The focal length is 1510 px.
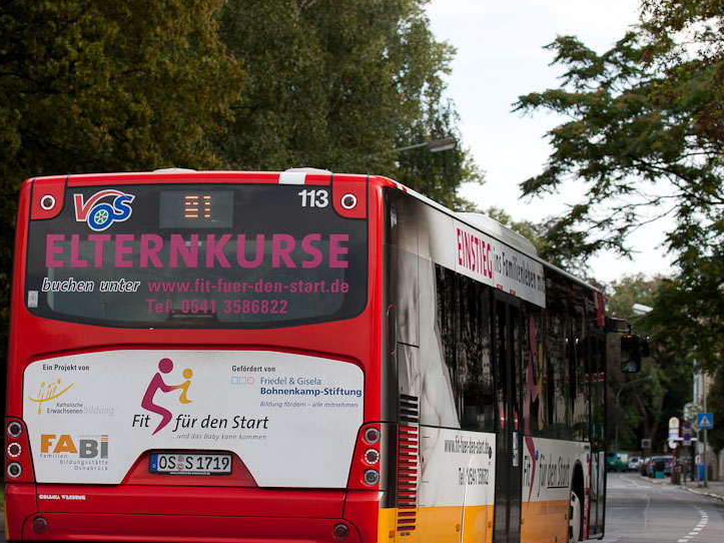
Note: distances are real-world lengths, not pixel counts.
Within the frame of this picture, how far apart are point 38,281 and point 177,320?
112 centimetres

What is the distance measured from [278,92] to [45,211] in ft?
98.7

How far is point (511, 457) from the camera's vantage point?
14.3 m

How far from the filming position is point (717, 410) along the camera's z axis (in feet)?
259

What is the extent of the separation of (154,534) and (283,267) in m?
2.09

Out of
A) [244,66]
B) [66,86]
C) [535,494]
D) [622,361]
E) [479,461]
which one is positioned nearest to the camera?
[479,461]

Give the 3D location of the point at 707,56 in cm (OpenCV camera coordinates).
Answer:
(441, -274, 1932)

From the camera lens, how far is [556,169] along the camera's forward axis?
3924 centimetres

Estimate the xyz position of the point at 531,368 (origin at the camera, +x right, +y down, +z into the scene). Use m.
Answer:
(1.70, 0.97, 15.14)

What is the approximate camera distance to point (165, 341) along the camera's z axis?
10747 mm

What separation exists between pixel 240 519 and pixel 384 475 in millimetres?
1041

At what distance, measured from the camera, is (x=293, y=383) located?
1061cm

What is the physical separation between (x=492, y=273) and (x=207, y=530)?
4.30 meters

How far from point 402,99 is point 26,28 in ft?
77.4

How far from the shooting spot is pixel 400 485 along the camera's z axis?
1072cm

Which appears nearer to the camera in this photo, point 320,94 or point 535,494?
point 535,494

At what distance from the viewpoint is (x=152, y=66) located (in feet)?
86.4

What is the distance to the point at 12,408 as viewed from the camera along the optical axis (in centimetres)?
1089

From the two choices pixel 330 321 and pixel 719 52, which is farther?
pixel 719 52

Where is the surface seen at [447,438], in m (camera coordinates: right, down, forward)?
(0.68, 1.33, 12.06)

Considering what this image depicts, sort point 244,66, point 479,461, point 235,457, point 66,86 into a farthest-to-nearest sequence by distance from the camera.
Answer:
point 244,66 → point 66,86 → point 479,461 → point 235,457

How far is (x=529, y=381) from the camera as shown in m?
15.0

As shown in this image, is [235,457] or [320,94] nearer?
[235,457]
